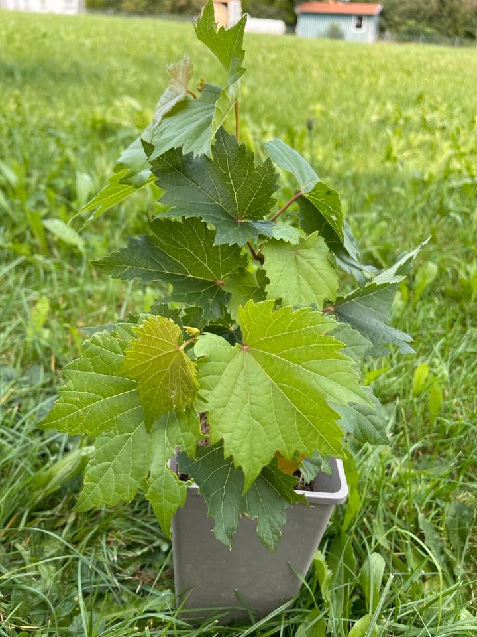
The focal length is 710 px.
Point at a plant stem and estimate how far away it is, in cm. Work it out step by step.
Location: (236, 121)
Opposite edges: (236, 101), (238, 141)
Apparent span = √((238 − 236)² + (141 − 101)²) = 40 px
Real span ≈ 2.6 cm
Depth = focal length × real span ÷ apparent span = 710 × 2.6 ÷ 40 = 46.1 cm
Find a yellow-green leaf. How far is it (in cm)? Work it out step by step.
Location: (160, 368)
Opposite edges: (151, 316), (167, 412)
Apparent span = √((167 − 151)² + (412 − 316)²) = 97 px
Real span ≈ 5.5 cm
Depth = focal length × real span ÷ apparent span = 710 × 5.5 ÷ 97 = 40.3 cm
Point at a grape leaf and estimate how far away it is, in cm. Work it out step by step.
Location: (121, 428)
Opposite edges: (85, 343), (169, 532)
Apparent span = √((169 − 85)² + (532 − 343)²) = 207 px
Real span ≈ 12.4 cm
Depth = focal length × real span ÷ apparent span = 710 × 12.4 ÷ 207 = 42.5 cm
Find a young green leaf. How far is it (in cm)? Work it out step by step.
Location: (275, 387)
Opposite edges: (245, 486), (309, 310)
Apparent span = √((309 − 245)² + (486 − 310)²) = 187 px
Real span ≈ 10.8 cm
Depth = focal length × real span ÷ apparent span = 710 × 10.8 ÷ 187 = 41.0 cm
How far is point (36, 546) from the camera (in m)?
0.61
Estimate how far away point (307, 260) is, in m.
0.46
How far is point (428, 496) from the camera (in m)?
0.65
